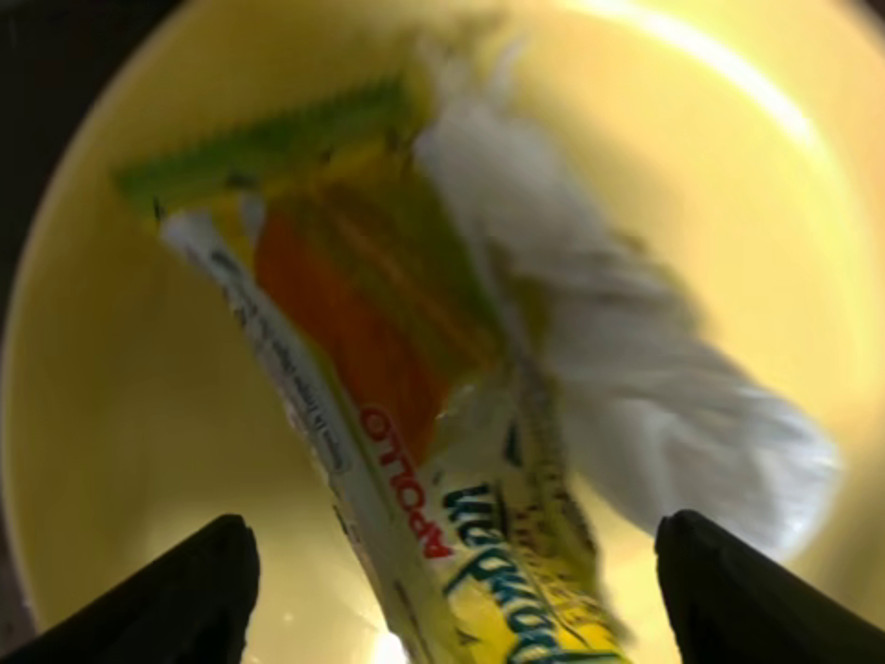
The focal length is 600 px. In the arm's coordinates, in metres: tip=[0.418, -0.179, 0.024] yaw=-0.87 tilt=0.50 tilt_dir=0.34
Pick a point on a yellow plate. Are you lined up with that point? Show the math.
Yellow plate: at (745, 118)
Going straight down, the gripper lands at: (432, 520)
Error right in the picture ≈ 0.066 m
Error up in the picture ≈ 0.080 m
Picture right, in the arm's axes = (cos(yaw), sin(yaw)) = (cos(-0.87), sin(-0.87)) = (0.645, -0.764)
Picture up, in the arm's axes = (-sin(yaw), cos(yaw)) = (0.764, 0.645)
Move = error right * picture right + error up * picture up = 0.066 * (0.645, -0.764) + 0.080 * (0.764, 0.645) = (0.104, 0.001) m
New position = tip + move = (0.418, -0.179) + (0.104, 0.001) = (0.522, -0.178) m
Distance to move = sqrt(0.104^2 + 0.001^2) = 0.104 m
Lined up (within 0.02 m)? 0.104 >= 0.02, so no
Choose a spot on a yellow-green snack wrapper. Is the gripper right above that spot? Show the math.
Yellow-green snack wrapper: at (294, 205)
Going straight down, the gripper lands at: (432, 520)
Error right in the picture ≈ -0.025 m
Error up in the picture ≈ 0.055 m
Picture right, in the arm's axes = (cos(yaw), sin(yaw)) = (cos(-0.87), sin(-0.87)) = (0.645, -0.764)
Picture up, in the arm's axes = (-sin(yaw), cos(yaw)) = (0.764, 0.645)
Move = error right * picture right + error up * picture up = -0.025 * (0.645, -0.764) + 0.055 * (0.764, 0.645) = (0.026, 0.055) m
New position = tip + move = (0.418, -0.179) + (0.026, 0.055) = (0.444, -0.124) m
Distance to move = sqrt(0.026^2 + 0.055^2) = 0.061 m
Lined up (within 0.02 m)? 0.061 >= 0.02, so no
